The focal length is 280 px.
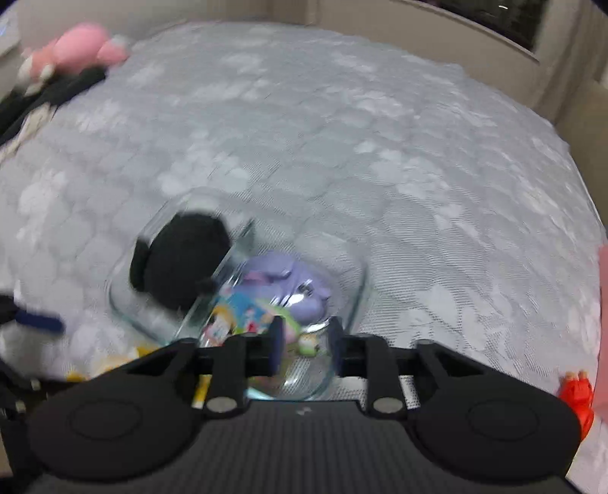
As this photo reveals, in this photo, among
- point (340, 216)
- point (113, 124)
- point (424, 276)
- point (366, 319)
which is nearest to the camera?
point (366, 319)

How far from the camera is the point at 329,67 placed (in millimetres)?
609

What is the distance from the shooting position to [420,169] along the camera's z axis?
1.248 ft

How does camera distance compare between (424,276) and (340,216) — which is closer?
(424,276)

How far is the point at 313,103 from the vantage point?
472 mm

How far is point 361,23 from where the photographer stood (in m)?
1.433

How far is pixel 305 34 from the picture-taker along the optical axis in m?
0.850

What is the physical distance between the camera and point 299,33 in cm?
86.5

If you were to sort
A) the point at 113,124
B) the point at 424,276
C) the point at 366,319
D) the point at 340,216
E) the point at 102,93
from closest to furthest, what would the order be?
the point at 366,319
the point at 424,276
the point at 340,216
the point at 113,124
the point at 102,93

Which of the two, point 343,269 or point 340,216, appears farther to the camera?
point 340,216

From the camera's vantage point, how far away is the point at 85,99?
0.509 m

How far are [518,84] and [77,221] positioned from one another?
7.239 feet

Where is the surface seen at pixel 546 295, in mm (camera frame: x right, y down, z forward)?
(323, 49, 275)

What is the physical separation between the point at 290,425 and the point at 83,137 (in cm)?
62.0

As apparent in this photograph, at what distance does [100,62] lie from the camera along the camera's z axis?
613 mm

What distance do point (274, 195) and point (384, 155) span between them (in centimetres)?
18.6

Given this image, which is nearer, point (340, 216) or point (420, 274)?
point (420, 274)

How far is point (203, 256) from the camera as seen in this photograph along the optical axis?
0.207 m

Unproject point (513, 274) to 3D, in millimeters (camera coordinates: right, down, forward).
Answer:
(266, 21, 289)

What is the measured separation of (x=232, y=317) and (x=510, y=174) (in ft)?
1.744

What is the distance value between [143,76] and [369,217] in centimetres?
73.4

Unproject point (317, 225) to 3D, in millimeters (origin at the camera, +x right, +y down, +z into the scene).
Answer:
(14, -36, 305)

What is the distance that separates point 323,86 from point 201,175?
36.6 centimetres
